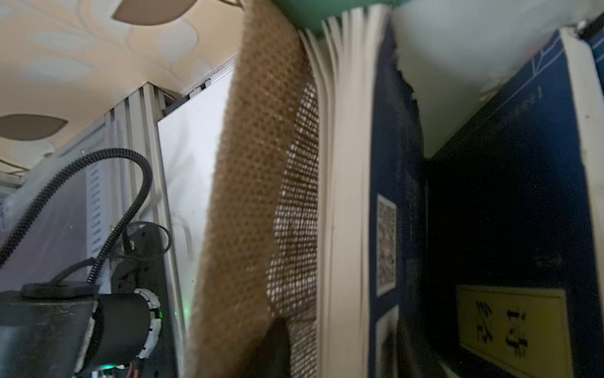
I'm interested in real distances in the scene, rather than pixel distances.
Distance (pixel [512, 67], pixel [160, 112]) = 48.0 cm.
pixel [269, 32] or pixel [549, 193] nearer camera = Pixel [269, 32].
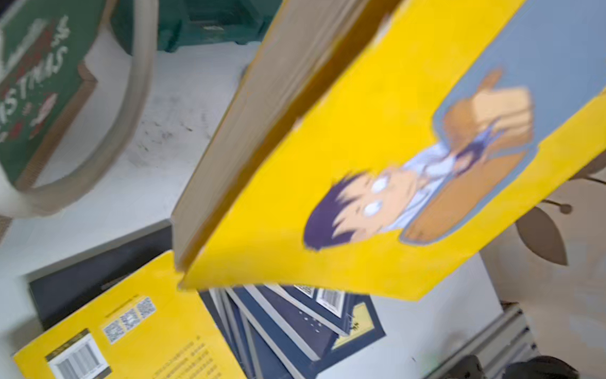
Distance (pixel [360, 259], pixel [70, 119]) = 31.0 cm.
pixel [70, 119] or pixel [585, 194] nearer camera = Pixel [70, 119].
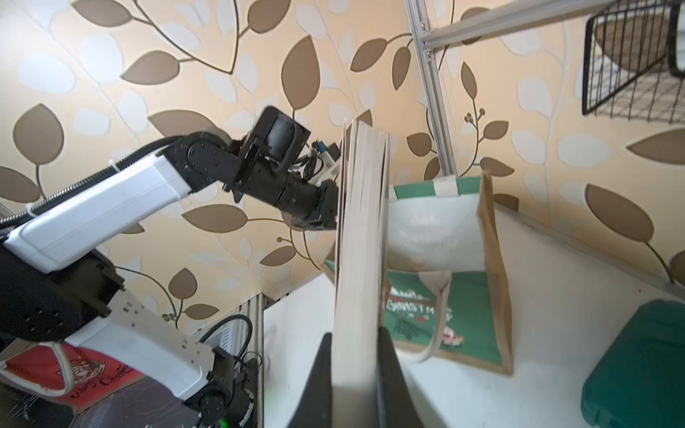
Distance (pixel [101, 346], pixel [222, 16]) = 59.2 cm.
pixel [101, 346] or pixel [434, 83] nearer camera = Pixel [101, 346].
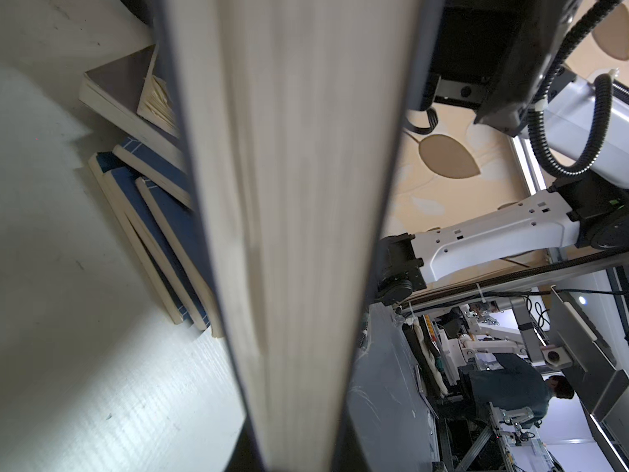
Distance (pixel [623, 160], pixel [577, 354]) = 55.5 cm.
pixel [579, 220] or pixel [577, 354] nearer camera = Pixel [579, 220].
